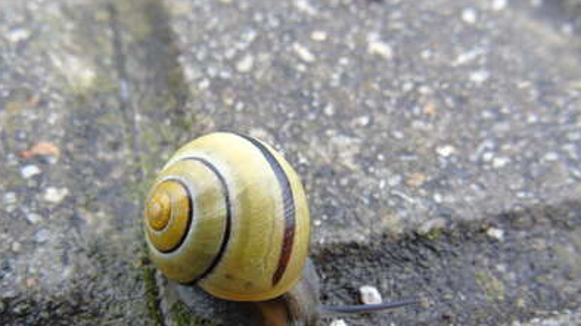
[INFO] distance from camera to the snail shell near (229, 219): 3.3 inches
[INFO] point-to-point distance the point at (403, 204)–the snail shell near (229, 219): 0.9 inches
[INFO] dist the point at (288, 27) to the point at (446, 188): 1.4 inches
